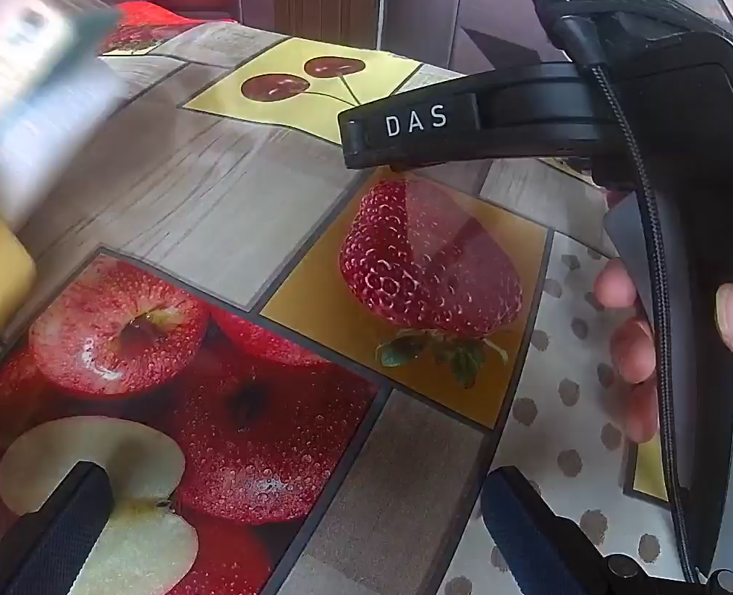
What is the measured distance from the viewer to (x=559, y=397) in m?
0.135

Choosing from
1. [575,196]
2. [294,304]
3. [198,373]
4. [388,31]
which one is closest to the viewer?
[198,373]

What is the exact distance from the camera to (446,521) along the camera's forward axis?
106 mm

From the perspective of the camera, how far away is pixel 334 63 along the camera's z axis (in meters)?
0.268

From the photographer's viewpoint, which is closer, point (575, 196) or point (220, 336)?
point (220, 336)

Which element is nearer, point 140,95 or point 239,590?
point 239,590

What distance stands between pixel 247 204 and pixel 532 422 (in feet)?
0.436

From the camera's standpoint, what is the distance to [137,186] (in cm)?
17.9

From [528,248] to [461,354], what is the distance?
6.4cm

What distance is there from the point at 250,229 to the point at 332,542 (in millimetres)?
115

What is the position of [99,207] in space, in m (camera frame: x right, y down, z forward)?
(-0.115, -0.043, 0.168)

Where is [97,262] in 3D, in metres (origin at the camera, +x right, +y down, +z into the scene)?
(-0.101, -0.016, 0.148)

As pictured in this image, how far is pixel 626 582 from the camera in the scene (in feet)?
0.193

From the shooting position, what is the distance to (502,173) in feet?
0.676

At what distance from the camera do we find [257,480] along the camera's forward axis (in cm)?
10.7

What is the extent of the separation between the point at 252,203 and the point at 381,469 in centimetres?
11.5

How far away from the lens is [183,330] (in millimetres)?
133

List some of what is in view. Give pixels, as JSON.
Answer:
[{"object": "blurred white pack", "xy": [35, 87]}]
